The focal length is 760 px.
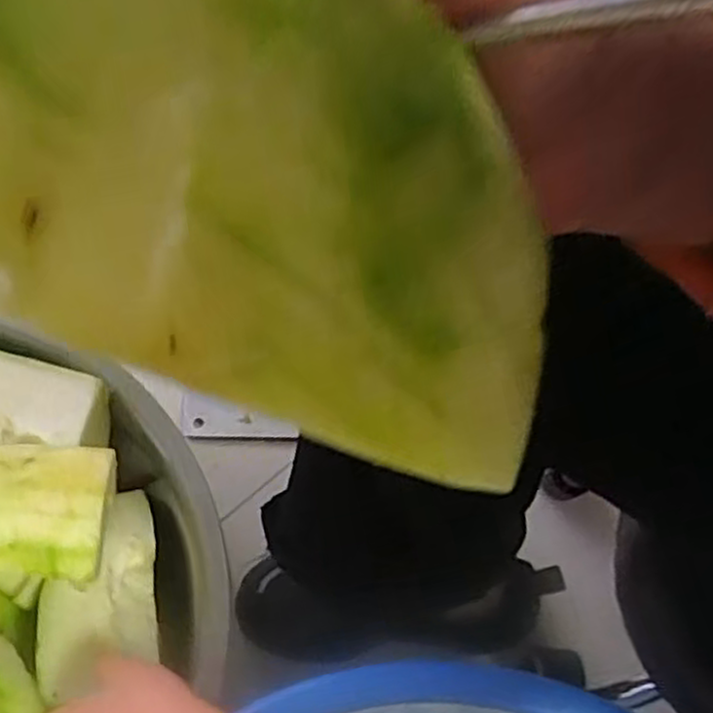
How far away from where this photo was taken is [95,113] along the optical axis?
127 millimetres

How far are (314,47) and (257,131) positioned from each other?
18 millimetres

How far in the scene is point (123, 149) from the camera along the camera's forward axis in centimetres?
12.8

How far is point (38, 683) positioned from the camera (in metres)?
0.432

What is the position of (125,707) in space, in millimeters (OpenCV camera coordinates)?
(-129, 196, 381)

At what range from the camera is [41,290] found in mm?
134

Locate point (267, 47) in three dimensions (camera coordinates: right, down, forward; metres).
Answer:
(-0.017, -0.048, 0.136)

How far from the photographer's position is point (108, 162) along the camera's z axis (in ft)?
0.422

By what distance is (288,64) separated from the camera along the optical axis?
137 mm

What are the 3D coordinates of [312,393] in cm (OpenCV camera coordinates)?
(-1.0, 0.8, 14.5)

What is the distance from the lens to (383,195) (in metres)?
0.144

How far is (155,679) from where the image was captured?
0.394m

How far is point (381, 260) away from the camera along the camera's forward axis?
14.2 cm

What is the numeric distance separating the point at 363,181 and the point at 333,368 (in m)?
0.032
